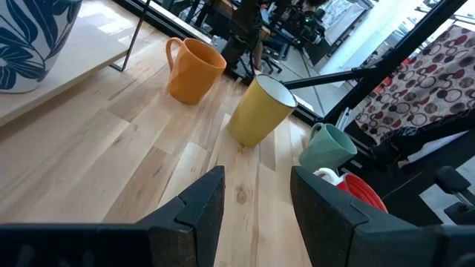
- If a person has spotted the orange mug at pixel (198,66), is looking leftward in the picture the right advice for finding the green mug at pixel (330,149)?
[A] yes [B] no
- [B] no
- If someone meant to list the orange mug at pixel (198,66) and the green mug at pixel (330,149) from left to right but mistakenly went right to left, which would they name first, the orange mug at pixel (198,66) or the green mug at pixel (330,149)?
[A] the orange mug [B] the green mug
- [B] the green mug
